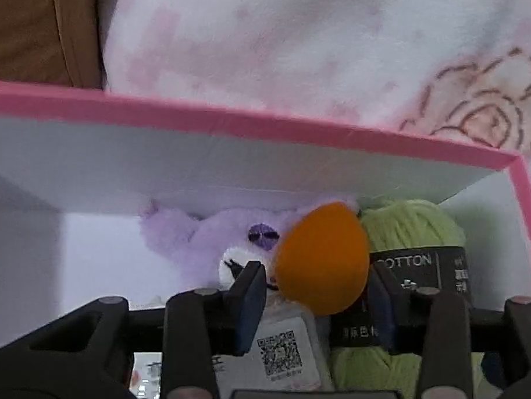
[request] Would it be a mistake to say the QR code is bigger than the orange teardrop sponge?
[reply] Yes
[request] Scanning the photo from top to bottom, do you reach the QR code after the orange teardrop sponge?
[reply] Yes
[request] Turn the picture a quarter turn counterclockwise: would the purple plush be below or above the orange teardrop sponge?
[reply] Below
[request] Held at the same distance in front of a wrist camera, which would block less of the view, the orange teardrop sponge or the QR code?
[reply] The QR code
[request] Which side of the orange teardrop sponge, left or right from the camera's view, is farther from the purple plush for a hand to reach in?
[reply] Right
